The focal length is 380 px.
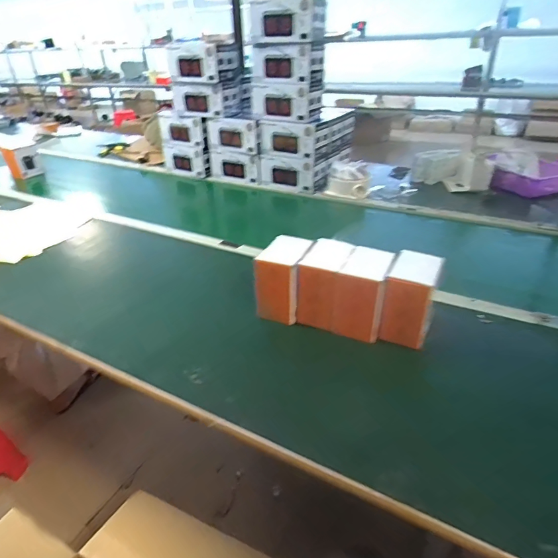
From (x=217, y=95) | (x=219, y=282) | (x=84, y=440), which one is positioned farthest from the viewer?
(x=84, y=440)

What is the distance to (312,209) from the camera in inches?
46.53

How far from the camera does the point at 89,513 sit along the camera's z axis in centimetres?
113.5

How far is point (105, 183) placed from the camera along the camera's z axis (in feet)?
5.12

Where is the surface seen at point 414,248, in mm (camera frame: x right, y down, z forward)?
(413, -94, 1173)

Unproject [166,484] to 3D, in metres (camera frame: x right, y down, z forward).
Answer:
(-0.333, 0.606, 1.132)

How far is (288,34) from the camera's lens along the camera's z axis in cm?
102.7

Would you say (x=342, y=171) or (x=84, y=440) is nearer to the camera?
(x=342, y=171)

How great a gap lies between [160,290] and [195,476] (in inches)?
22.76

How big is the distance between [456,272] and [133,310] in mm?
918

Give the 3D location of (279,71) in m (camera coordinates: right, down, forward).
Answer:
(0.001, -0.594, 1.104)

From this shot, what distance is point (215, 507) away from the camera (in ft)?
3.56

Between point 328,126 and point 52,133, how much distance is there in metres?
1.53

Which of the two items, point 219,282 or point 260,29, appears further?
point 260,29

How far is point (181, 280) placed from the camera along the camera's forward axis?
3.083 feet

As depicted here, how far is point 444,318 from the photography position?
63.8 centimetres

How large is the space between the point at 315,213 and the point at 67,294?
717 mm

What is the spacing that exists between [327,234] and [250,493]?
0.79 meters

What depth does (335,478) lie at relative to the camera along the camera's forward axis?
1.319ft

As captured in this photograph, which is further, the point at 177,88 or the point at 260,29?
the point at 177,88

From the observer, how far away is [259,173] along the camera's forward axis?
1.24 meters

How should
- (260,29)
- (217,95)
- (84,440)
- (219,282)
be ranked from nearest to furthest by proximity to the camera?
(219,282), (260,29), (217,95), (84,440)

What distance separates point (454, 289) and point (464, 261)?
0.12 meters
